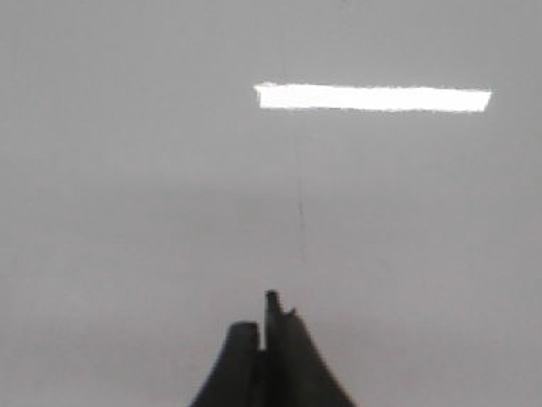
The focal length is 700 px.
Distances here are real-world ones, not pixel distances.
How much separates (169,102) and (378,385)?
160mm

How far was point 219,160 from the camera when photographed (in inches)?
12.51

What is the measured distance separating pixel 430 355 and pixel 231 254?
0.330 ft

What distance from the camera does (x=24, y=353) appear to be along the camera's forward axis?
1.095ft

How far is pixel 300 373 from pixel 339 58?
23.5 cm

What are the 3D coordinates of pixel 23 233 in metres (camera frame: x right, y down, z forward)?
(-0.116, 0.014, 0.327)

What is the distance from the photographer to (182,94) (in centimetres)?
31.5

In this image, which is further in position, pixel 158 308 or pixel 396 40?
pixel 158 308

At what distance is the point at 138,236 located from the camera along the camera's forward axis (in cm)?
32.4

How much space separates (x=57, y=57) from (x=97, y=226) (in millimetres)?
80

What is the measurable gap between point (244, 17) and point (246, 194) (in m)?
0.080

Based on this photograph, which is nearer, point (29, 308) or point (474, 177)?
point (474, 177)

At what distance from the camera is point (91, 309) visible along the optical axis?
1.081ft

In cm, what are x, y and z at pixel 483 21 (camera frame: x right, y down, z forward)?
(9.2, -7.9, 30.4)

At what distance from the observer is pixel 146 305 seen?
1.075ft

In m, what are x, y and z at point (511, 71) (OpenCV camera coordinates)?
(0.104, -0.057, 0.305)

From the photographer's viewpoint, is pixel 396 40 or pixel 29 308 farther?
pixel 29 308

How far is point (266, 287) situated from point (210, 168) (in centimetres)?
6.0

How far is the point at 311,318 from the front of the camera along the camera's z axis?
12.71 inches

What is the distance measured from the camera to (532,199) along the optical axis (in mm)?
310

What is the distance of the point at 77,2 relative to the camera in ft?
1.031
